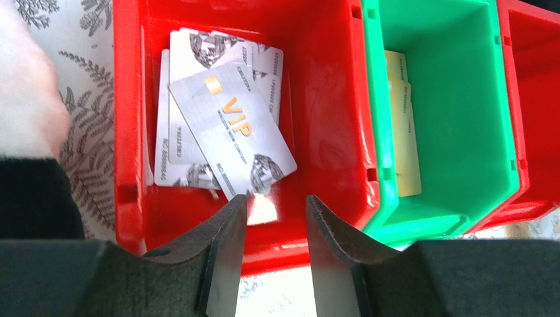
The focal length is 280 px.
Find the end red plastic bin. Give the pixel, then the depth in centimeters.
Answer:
(323, 99), 17.6 centimeters

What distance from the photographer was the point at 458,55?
216mm

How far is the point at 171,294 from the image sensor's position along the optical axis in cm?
5.2

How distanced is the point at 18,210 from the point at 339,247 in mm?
104

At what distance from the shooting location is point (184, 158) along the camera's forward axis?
0.579 feet

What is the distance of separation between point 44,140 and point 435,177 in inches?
10.20

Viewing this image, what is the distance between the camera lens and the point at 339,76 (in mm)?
160

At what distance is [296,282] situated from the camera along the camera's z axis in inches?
8.14

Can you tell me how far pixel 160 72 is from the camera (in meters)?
0.18

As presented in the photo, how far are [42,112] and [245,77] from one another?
11.7 cm

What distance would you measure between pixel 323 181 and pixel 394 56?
15.2cm

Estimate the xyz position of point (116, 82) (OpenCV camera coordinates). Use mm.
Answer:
(-63, -30, 107)

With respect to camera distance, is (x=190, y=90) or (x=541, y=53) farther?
(x=541, y=53)

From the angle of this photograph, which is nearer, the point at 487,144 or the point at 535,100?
the point at 487,144

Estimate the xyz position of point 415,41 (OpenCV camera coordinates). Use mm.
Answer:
(115, -103, 242)

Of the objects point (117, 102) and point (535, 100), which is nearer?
point (117, 102)

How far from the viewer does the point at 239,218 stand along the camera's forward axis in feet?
0.38

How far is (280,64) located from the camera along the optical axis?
208 millimetres
